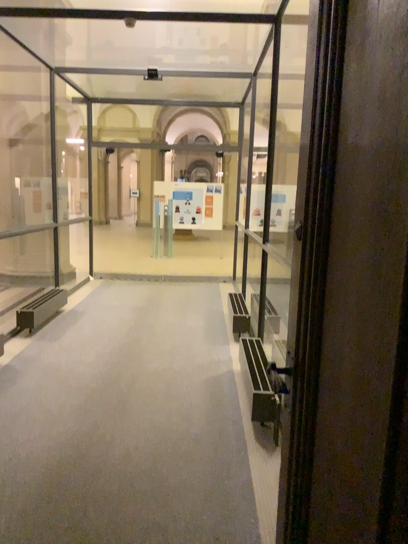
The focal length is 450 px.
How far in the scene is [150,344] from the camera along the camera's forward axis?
478cm

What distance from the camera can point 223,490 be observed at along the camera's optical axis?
248cm

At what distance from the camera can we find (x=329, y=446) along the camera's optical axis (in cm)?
111

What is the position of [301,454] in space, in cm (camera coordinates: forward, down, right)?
(131, 55, 29)

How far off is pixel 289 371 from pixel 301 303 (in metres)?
0.26

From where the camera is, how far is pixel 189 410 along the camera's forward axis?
3418mm

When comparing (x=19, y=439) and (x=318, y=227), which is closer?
(x=318, y=227)

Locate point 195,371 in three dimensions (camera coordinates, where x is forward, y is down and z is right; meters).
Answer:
(4.15, 0.97, -0.07)

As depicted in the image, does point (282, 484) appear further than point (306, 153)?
Yes

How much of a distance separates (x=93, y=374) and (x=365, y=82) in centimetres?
357

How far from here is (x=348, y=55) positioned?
1044 mm

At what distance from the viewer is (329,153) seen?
3.68ft

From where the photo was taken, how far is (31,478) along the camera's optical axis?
254 cm

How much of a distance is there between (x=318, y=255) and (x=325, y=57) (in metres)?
0.50

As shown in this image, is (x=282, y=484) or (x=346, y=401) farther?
(x=282, y=484)

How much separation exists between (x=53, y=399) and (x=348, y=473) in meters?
2.97

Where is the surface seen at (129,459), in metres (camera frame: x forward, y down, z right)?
(2.75, 1.18, -0.45)

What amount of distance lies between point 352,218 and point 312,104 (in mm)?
446

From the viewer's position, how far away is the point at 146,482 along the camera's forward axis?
2539mm

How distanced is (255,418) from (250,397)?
0.54 feet

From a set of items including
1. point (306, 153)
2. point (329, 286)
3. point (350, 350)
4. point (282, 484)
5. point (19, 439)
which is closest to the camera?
point (350, 350)

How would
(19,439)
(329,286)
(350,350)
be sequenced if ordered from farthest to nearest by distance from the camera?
(19,439), (329,286), (350,350)

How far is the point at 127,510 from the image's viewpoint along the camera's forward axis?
2307 millimetres
